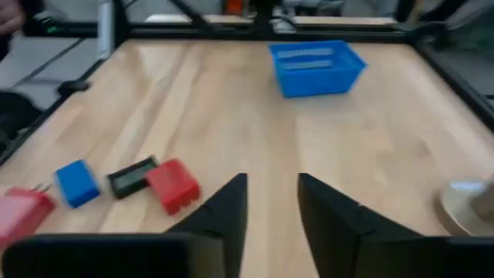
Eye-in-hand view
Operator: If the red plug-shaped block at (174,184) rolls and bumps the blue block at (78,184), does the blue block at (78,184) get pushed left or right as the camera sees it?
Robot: Left.
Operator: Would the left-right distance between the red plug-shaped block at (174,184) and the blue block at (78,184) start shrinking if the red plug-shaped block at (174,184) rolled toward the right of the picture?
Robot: No.
